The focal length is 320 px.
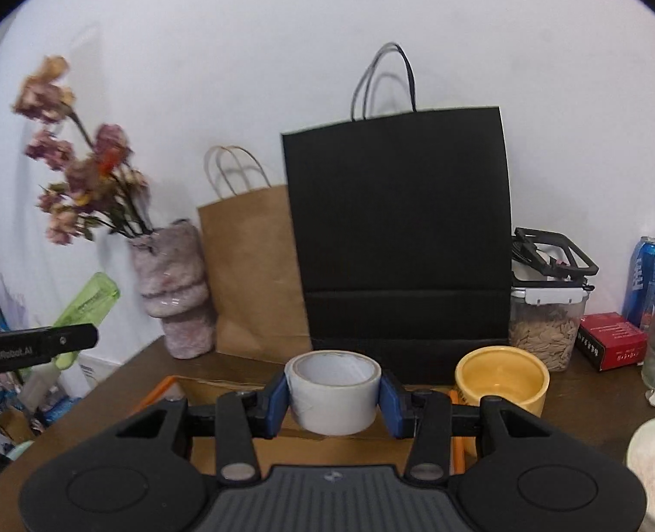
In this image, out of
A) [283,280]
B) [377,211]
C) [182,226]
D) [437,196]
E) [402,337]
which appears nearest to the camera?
[437,196]

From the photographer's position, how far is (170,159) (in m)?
0.55

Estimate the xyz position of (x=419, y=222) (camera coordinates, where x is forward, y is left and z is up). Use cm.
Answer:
(33.5, -9.8, 4.8)

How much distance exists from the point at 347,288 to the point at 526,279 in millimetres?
214

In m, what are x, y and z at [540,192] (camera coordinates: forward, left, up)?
(0.371, -0.294, 0.111)

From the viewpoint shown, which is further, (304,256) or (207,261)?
(207,261)

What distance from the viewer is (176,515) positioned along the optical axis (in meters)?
0.04

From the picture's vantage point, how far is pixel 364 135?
0.33 m

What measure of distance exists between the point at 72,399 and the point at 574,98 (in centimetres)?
218.3

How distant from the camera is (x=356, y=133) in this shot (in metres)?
0.34

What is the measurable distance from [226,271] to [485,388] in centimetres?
41.4

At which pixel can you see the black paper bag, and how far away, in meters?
(398, 232), 0.346 meters

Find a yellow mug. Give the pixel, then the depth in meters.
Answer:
[501, 379], 0.288 meters

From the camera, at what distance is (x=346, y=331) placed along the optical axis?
401mm

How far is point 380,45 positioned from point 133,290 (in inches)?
29.76

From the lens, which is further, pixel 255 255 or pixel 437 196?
pixel 255 255

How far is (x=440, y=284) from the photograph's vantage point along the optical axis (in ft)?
1.13

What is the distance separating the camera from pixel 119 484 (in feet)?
0.13

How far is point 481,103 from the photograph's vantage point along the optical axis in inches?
14.26
